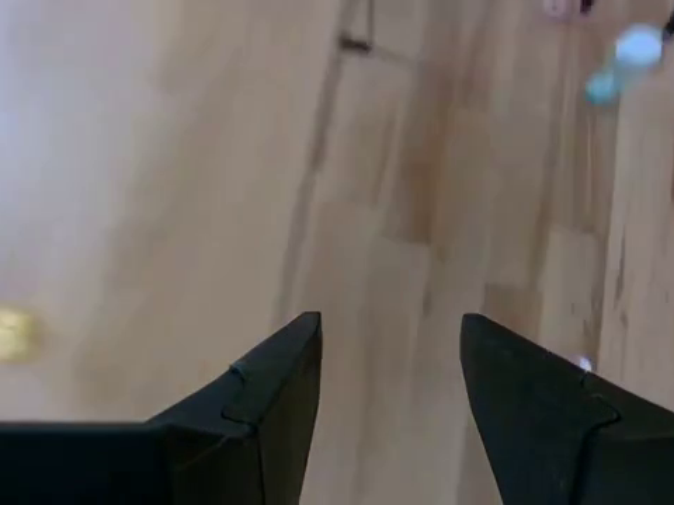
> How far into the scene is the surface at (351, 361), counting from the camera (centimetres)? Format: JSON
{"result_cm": 33}
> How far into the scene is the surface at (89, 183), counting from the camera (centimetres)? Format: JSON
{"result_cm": 37}
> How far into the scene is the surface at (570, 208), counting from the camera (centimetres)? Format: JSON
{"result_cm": 34}
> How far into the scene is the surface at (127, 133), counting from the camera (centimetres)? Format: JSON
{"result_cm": 38}
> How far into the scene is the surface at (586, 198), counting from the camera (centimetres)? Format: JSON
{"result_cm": 34}
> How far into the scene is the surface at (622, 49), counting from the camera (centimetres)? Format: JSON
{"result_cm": 30}
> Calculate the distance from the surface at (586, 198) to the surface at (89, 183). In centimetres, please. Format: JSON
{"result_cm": 39}
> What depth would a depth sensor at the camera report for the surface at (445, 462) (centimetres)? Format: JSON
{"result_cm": 31}
